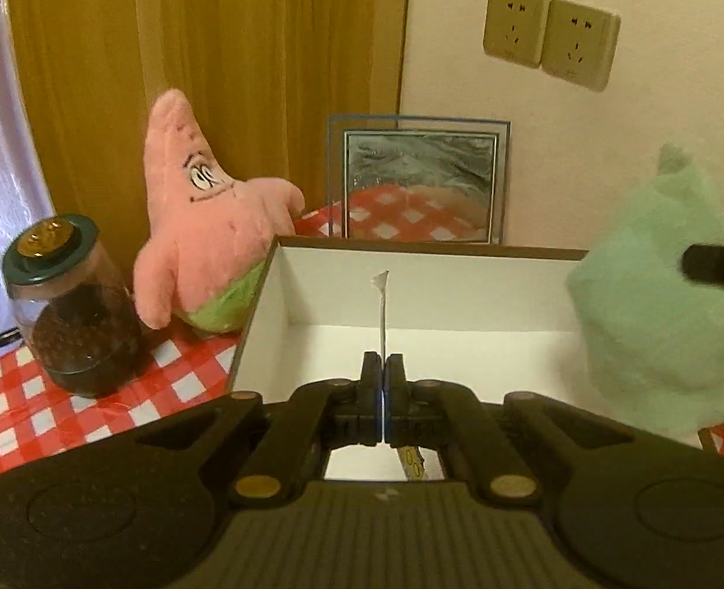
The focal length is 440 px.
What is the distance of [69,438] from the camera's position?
13.36 inches

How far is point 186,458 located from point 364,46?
1.889 ft

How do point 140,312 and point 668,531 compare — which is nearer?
point 668,531

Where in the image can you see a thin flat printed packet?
(382,319)

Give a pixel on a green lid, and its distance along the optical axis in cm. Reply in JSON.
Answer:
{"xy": [77, 254], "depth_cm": 30.9}

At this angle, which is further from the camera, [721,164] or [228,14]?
[228,14]

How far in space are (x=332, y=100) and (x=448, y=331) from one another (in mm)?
336

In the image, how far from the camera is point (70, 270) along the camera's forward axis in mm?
302

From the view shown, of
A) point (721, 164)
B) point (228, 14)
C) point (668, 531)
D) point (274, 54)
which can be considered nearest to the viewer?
point (668, 531)

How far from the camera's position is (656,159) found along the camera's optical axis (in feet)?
1.206

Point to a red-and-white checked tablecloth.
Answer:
(2, 412)

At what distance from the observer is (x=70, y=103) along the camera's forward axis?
0.321 m

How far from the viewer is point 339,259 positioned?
1.306 feet

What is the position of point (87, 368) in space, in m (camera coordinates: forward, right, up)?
(0.341, -0.254, -0.073)

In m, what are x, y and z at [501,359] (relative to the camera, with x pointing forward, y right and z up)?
(0.432, 0.144, -0.069)

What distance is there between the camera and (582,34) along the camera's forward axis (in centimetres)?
36.1

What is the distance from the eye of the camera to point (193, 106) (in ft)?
1.369

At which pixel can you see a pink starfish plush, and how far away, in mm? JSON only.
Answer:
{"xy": [206, 231], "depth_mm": 376}

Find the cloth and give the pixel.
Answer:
(661,295)

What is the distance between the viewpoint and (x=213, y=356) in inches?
16.76

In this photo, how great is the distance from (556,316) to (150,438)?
437mm

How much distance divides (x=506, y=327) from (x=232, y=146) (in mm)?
377
